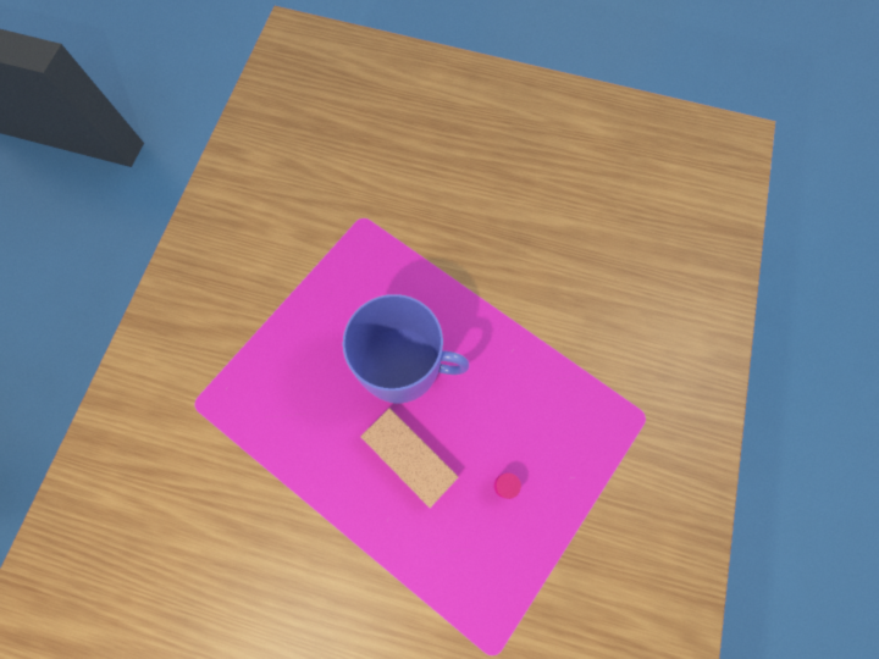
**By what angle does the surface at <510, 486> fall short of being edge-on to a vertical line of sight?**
90 degrees

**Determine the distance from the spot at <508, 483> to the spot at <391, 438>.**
13 centimetres

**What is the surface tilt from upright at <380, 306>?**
1 degree

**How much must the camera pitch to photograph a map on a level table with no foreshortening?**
17 degrees

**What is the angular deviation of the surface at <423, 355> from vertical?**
90 degrees

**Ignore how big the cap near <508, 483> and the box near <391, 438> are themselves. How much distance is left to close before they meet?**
4 centimetres

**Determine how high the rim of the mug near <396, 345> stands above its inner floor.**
9 centimetres

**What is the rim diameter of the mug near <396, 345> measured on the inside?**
9 centimetres

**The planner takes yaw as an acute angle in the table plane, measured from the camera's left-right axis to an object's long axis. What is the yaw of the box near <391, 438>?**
44 degrees

